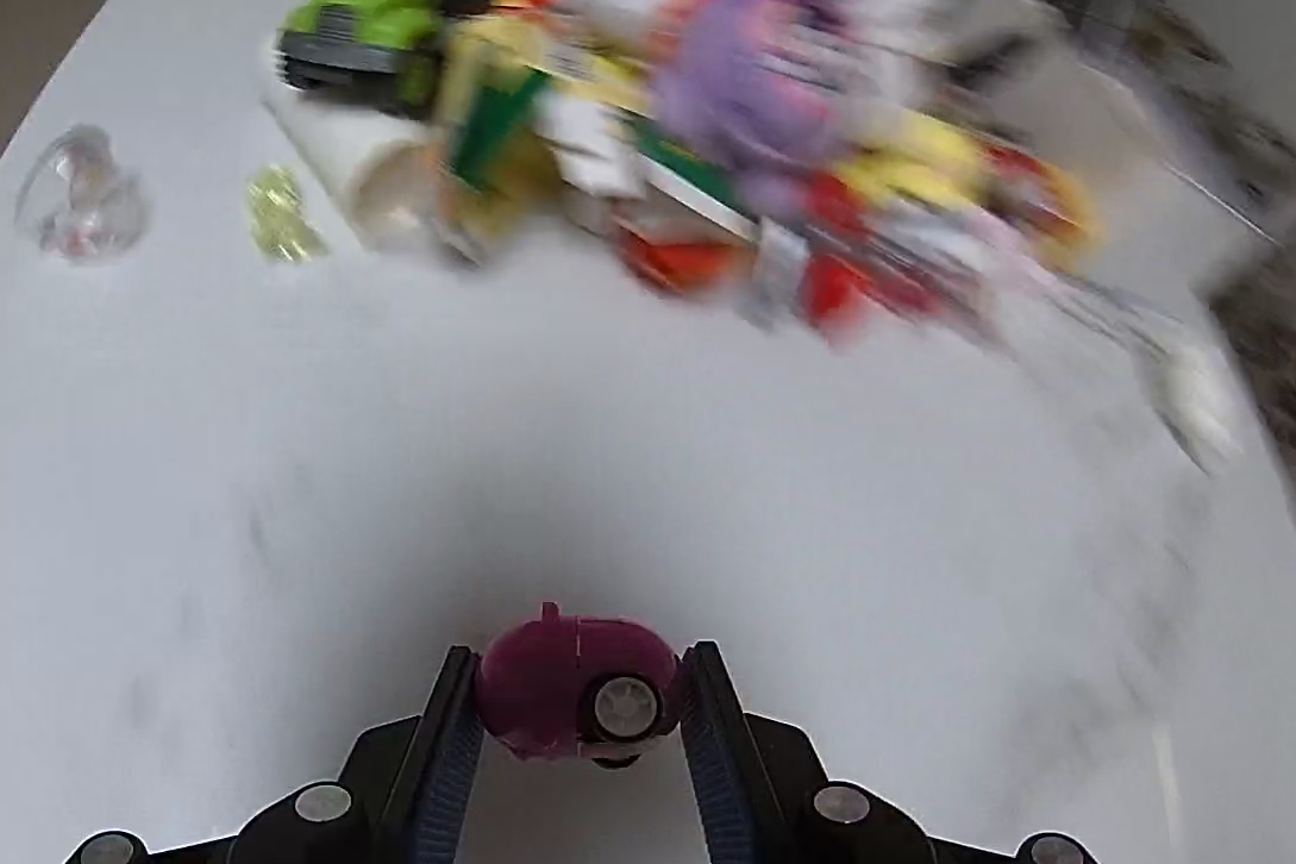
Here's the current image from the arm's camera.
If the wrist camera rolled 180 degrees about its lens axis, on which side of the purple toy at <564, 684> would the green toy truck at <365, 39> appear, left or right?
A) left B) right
B)
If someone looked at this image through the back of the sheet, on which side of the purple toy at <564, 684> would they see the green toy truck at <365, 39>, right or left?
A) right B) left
A)
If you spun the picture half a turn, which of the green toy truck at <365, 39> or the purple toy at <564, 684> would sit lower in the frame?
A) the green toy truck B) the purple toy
A)
